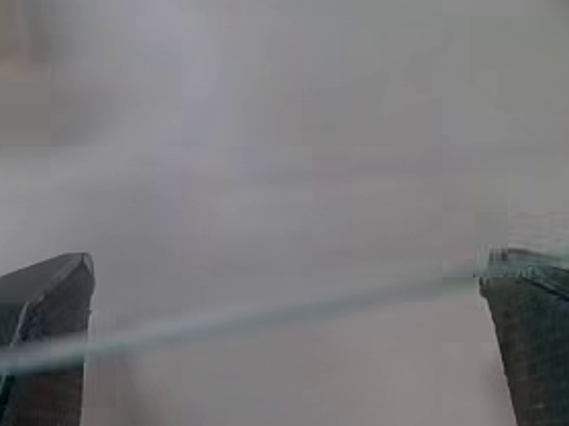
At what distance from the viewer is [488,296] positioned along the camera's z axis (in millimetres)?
101

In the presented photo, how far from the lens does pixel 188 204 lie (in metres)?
0.12

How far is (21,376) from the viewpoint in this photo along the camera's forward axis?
0.07 m

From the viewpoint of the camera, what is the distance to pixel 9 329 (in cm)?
7.1

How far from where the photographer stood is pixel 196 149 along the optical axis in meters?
0.13

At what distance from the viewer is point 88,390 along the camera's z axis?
0.11 meters

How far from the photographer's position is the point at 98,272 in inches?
4.46

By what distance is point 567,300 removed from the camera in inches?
3.35
